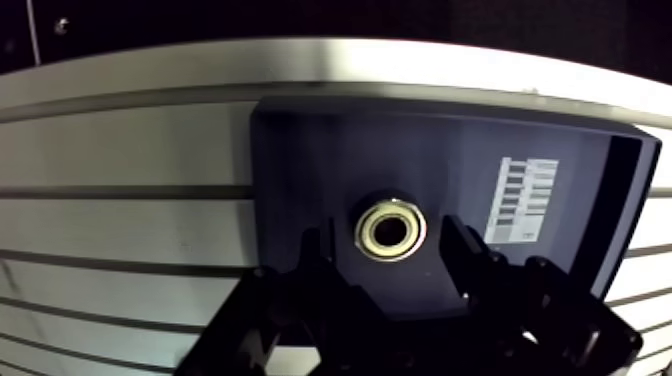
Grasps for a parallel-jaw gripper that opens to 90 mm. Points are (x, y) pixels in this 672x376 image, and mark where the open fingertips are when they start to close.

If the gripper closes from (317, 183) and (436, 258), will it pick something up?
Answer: Yes

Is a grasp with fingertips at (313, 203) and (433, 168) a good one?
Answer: No

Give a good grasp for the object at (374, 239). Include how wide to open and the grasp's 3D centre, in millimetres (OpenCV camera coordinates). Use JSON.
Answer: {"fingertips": [[327, 239], [441, 203]], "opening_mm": 59, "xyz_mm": [31, 15, 184]}

